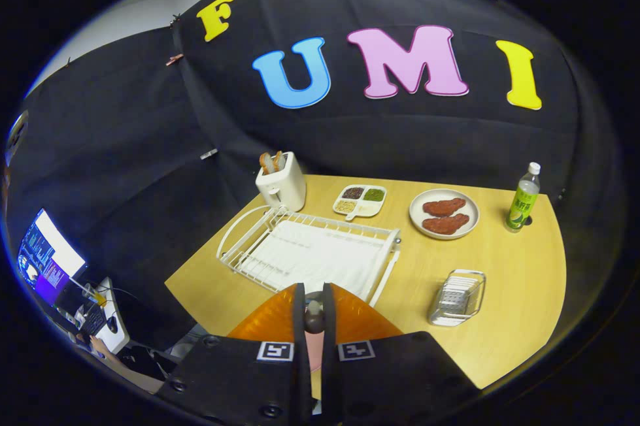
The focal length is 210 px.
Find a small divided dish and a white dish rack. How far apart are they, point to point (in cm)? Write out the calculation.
Small divided dish: pixel (355, 202), depth ≈ 66.8 cm
White dish rack: pixel (306, 248), depth ≈ 55.5 cm
Gap in the image plane ≈ 20.3 cm
Depth gap = 66.8 - 55.5 = 11.3 cm
Straight-line distance = √(gap in the image plane² + depth gap²) = √(20.3² + 11.3²) = 23.2 cm
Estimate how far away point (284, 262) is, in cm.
53.4
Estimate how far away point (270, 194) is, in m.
0.66
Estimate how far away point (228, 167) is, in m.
1.15
